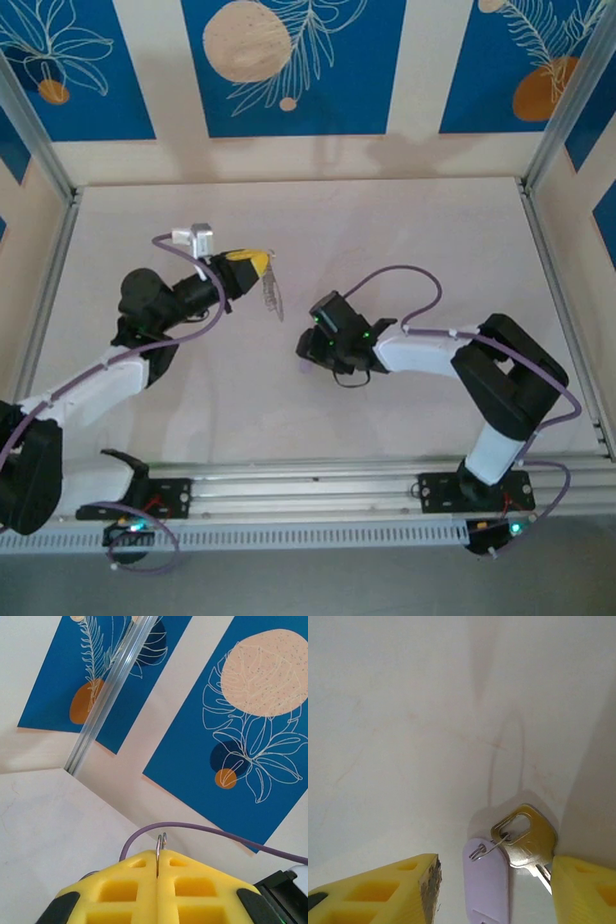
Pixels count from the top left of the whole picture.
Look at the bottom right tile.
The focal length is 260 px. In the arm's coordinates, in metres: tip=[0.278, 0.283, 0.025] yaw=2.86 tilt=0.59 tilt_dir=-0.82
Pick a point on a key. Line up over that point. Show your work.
Key: at (524, 838)
Going straight down, the gripper lands at: (511, 854)
Gap right in the image ≈ 0.006 m
Gap up in the image ≈ 0.009 m
Image right, in the arm's axes = (cos(yaw), sin(yaw)) = (cos(2.86), sin(2.86)) = (-0.961, 0.278)
Image up, in the arm's axes = (-sin(yaw), cos(yaw)) = (-0.278, -0.961)
Move = gap right × image right + gap up × image up = 0.006 × (-0.961, 0.278) + 0.009 × (-0.278, -0.961) = (-0.008, -0.007) m
Goal = tip + move = (0.278, 0.283) + (-0.008, -0.007) = (0.270, 0.276) m
Length of the move = √((-0.008)² + (-0.007)²) = 0.011 m
Lined up already (within 0.02 m)? 0.011 < 0.02, so yes
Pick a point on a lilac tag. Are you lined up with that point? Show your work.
Lilac tag: at (486, 880)
Going straight down, the gripper lands at: (511, 854)
Gap right in the image ≈ -0.011 m
Gap up in the image ≈ -0.015 m
Image right, in the arm's axes = (cos(yaw), sin(yaw)) = (cos(2.86), sin(2.86)) = (-0.961, 0.278)
Image up, in the arm's axes = (-sin(yaw), cos(yaw)) = (-0.278, -0.961)
Move = gap right × image right + gap up × image up = -0.011 × (-0.961, 0.278) + (-0.015) × (-0.278, -0.961) = (0.015, 0.011) m
Goal = tip + move = (0.278, 0.283) + (0.015, 0.011) = (0.293, 0.294) m
Length of the move = √(0.015² + 0.011²) = 0.019 m
Lined up (within 0.02 m)? 0.019 < 0.02, so yes
